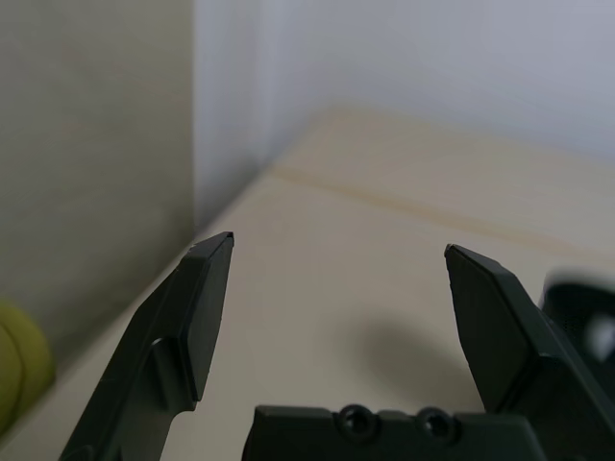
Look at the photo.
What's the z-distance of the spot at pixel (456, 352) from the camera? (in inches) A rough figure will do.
12 in
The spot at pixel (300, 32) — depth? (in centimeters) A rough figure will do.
84 cm
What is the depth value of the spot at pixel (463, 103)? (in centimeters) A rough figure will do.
80 cm
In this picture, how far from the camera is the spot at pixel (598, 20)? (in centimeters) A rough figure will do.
67 cm
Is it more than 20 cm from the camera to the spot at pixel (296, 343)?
Yep
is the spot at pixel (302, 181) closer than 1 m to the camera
Yep
